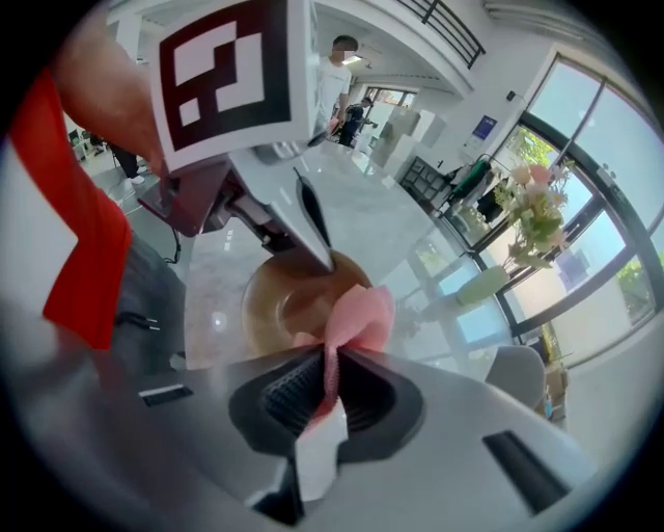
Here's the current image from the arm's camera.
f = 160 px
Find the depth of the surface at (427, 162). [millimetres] 2651
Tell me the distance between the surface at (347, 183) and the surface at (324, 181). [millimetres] 82
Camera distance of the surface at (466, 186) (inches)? 74.5
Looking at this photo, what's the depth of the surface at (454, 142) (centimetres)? 201.7
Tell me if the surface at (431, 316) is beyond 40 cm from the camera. No
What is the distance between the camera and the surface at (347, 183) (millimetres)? 465
